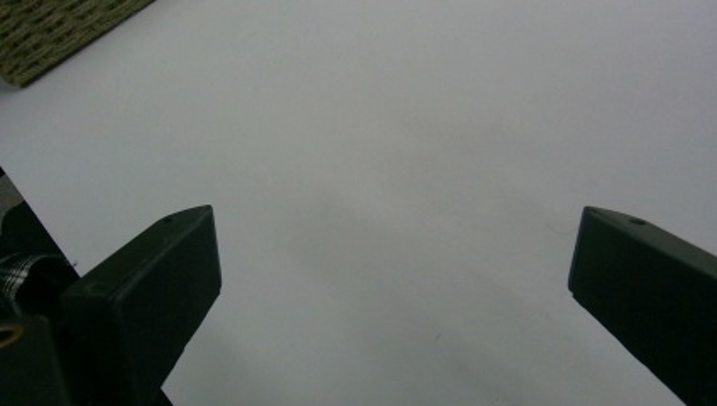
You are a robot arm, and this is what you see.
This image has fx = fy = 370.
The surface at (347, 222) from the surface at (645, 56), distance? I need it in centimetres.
20.5 cm.
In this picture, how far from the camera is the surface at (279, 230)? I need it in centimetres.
20.6 cm.
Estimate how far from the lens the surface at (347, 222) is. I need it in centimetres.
20.1 cm.
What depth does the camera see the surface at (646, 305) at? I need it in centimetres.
7.4 cm.
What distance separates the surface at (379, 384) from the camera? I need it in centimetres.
15.7 cm.
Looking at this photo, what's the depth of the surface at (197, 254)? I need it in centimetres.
8.1 cm.
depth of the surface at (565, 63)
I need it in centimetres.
22.8 cm.
